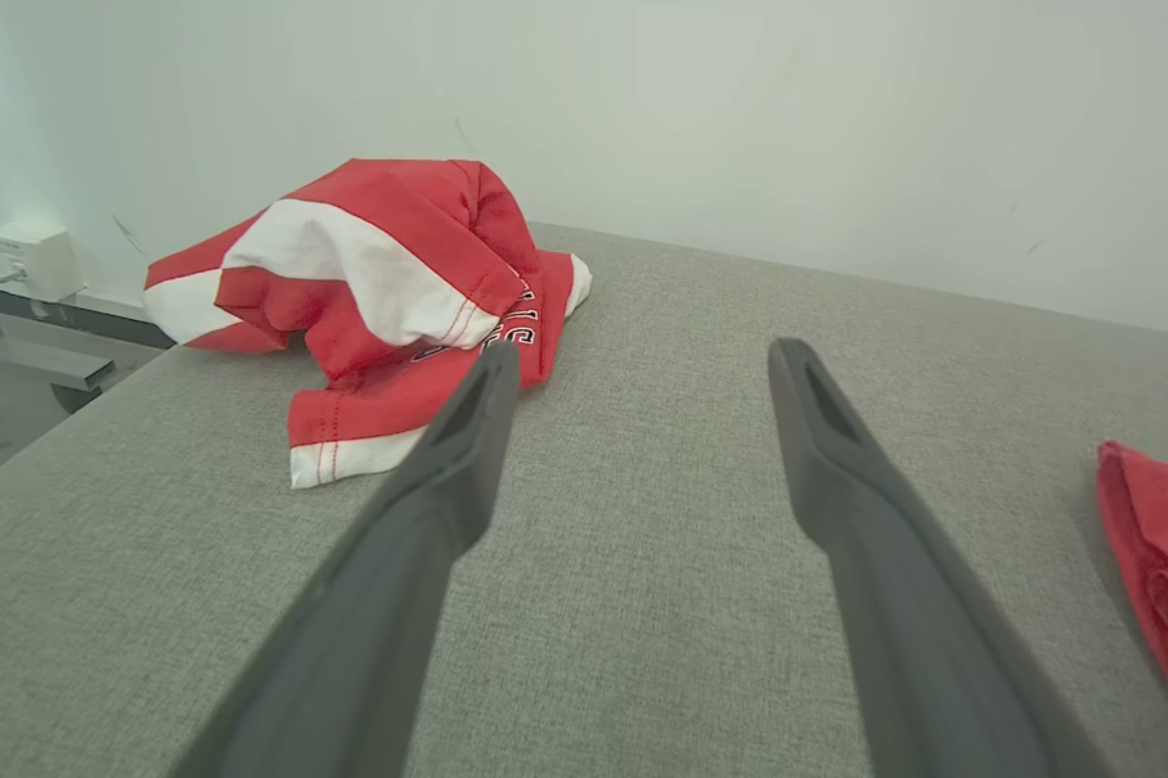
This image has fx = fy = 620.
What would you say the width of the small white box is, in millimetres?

92 mm

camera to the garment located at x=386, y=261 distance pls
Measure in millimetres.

263 mm

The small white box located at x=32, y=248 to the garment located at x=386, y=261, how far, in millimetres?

819 mm

